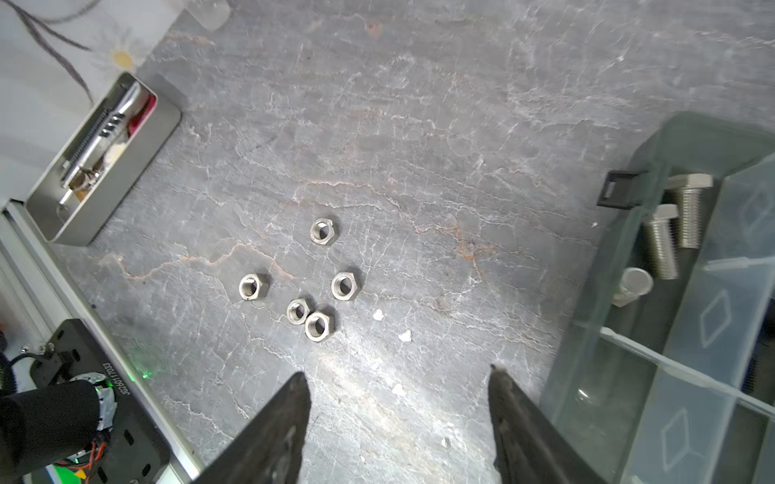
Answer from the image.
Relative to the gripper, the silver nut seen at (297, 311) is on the left.
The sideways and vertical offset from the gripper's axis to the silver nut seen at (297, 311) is 9.4 cm left and 9.1 cm down.
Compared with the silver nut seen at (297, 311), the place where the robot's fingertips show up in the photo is lower.
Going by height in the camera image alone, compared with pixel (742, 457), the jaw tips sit higher.
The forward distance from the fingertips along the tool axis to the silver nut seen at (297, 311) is 14.1 cm.
